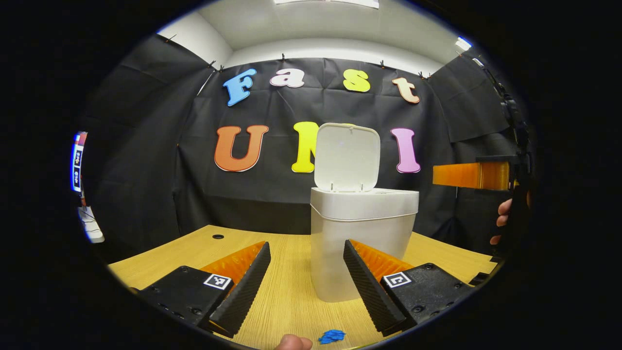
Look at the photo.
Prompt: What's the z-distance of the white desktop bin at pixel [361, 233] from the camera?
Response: roughly 0.212 meters

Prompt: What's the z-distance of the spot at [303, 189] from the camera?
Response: roughly 0.715 meters

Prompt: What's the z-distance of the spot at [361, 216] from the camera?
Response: roughly 0.209 meters

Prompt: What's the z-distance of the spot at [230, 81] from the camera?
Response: roughly 0.745 meters

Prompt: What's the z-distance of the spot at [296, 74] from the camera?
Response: roughly 0.788 meters

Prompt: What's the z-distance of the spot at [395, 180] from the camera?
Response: roughly 0.754 meters

